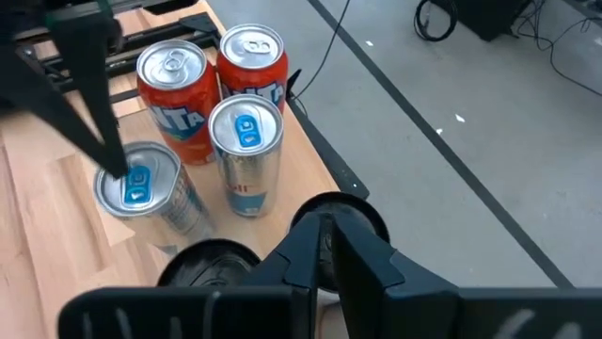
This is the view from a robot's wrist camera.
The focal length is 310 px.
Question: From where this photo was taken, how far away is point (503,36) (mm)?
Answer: The estimated depth of point (503,36) from the camera is 2101 mm.

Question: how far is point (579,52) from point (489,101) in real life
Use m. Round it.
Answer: The vector from point (489,101) to point (579,52) has a length of 0.95 m.

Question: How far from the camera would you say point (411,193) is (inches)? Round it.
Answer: Point (411,193) sits 58 in from the camera.

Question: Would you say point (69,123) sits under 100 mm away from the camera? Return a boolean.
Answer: False

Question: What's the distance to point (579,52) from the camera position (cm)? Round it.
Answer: The camera sees point (579,52) at a depth of 210 cm.

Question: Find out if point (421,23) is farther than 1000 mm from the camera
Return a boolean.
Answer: True

